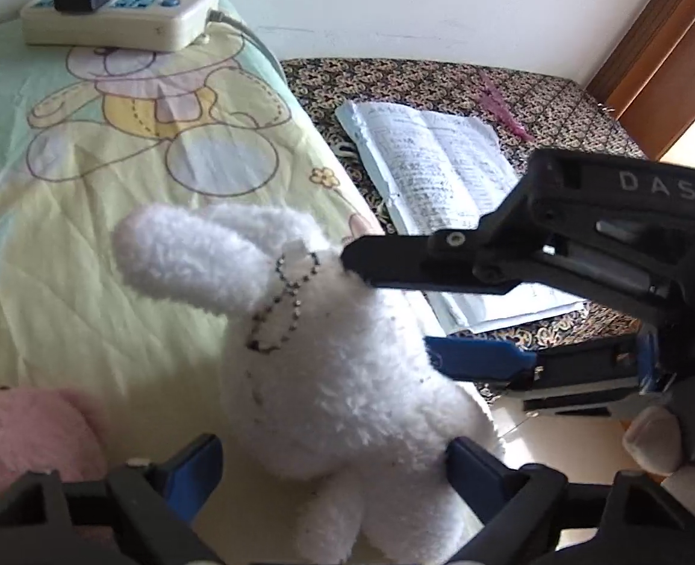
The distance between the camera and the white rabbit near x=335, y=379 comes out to 12.0 cm.
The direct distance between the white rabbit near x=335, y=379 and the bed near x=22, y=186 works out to 21.1 cm.
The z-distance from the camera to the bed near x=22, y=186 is 19.8 cm.
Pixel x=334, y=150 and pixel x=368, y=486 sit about 38.9 cm from each other.
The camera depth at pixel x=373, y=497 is 13.2 cm.
